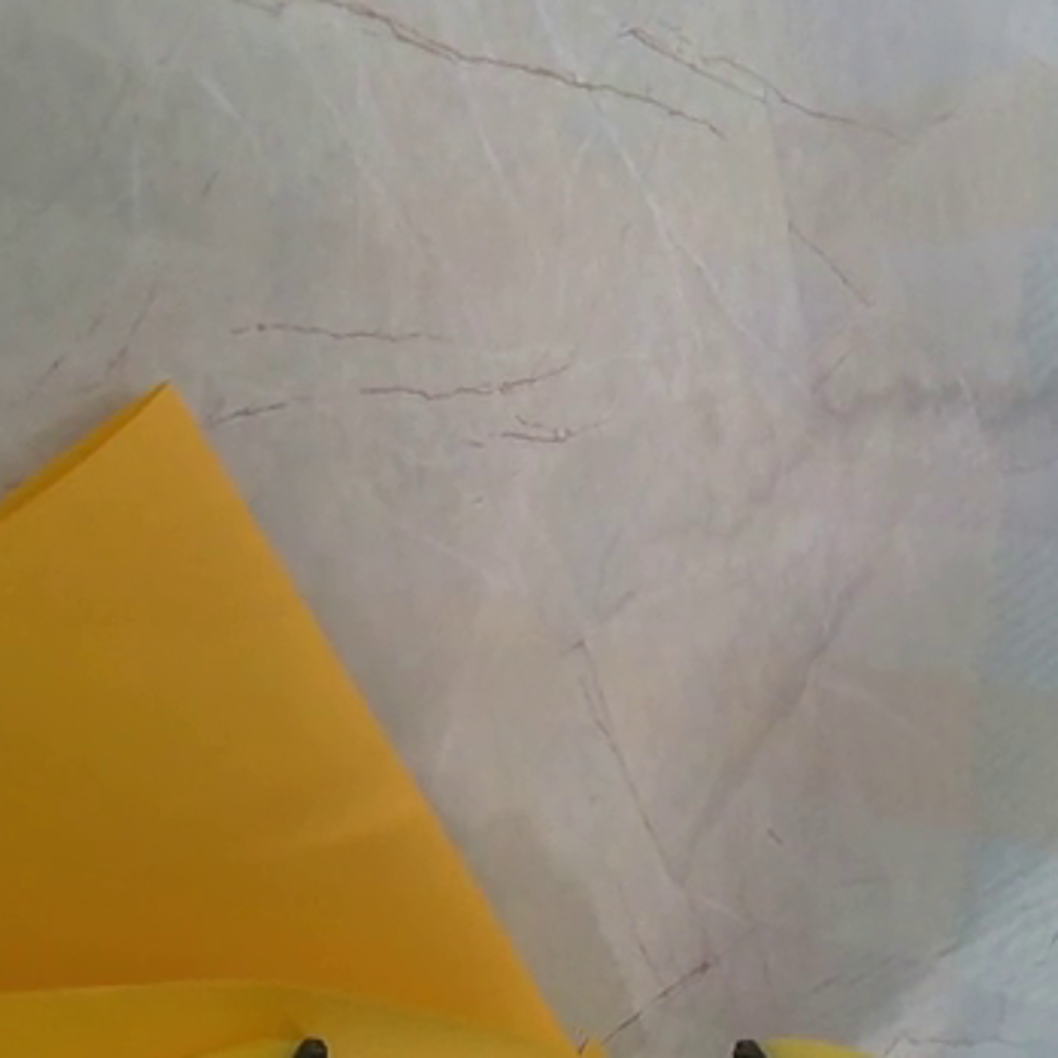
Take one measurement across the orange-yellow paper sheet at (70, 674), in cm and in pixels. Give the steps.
Real size ~ 4.1 cm
Opposite edges: (61, 986), (78, 450)
Size in the image = sqrt((78 - 61)**2 + (986 - 450)**2) = 536 px
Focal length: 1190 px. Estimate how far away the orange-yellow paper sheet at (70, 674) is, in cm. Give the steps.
Distance = focal length * real size / size in the image = 1190 * 4.1 / 536 = 9.1 cm
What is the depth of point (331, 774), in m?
0.108
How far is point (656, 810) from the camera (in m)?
0.153
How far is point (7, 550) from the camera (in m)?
0.083
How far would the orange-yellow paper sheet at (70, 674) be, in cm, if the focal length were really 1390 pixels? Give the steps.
Distance = focal length * real size / size in the image = 1390 * 4.1 / 536 = 10.6 cm
